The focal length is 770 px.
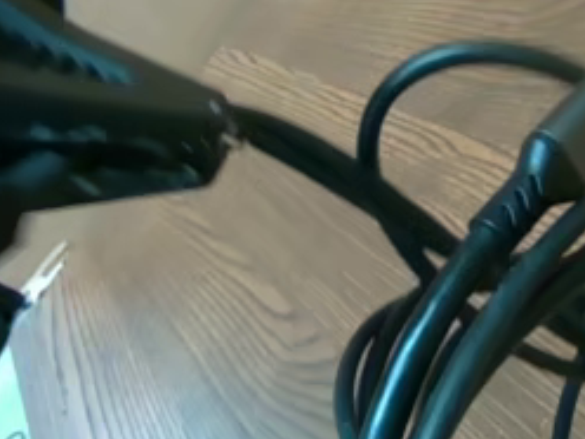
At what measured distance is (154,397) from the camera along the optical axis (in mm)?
626

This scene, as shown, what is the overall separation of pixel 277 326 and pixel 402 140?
0.160 meters

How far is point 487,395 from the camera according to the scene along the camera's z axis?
0.374 m

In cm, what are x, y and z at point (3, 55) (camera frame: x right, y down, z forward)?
(-5.1, -2.9, 14.6)

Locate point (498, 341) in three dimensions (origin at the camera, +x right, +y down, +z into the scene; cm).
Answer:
(2.5, 1.4, 8.9)

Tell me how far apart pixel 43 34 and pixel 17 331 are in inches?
34.11

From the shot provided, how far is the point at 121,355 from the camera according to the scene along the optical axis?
0.709m

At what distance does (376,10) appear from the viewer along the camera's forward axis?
26.99 inches

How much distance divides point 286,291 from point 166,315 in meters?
0.165

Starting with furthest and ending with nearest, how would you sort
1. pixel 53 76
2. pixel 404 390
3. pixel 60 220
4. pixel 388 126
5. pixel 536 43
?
pixel 60 220
pixel 388 126
pixel 536 43
pixel 53 76
pixel 404 390

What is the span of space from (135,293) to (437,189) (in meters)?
0.371

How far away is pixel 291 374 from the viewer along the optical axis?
1.662 ft

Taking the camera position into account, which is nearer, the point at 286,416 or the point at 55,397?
the point at 286,416

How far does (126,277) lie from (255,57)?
267 mm

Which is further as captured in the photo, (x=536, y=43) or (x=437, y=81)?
(x=437, y=81)

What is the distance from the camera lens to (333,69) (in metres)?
0.688

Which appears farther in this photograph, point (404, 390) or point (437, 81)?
point (437, 81)

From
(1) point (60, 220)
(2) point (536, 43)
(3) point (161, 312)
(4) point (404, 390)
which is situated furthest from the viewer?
(1) point (60, 220)

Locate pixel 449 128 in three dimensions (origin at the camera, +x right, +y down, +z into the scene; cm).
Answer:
(10.7, -6.1, 51.1)

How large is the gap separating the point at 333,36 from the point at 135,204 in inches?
11.99

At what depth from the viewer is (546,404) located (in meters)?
0.345

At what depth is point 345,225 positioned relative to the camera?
0.547 m

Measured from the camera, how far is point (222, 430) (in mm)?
532
